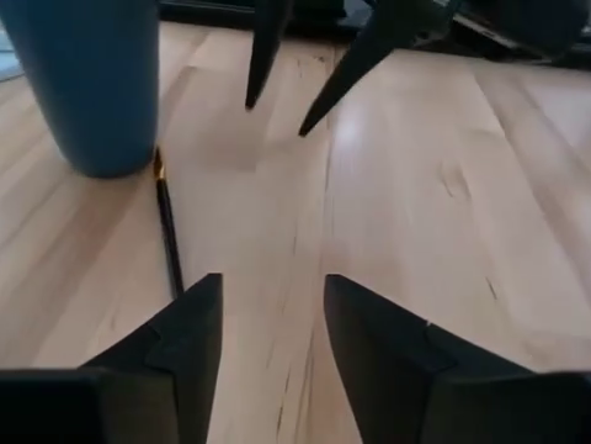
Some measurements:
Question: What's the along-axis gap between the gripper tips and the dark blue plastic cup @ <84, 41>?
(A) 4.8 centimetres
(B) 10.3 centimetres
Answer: (B)

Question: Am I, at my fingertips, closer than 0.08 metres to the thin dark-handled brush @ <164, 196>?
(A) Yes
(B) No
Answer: (B)

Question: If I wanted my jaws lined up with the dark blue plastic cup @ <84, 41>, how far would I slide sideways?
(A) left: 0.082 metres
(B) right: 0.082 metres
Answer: (A)

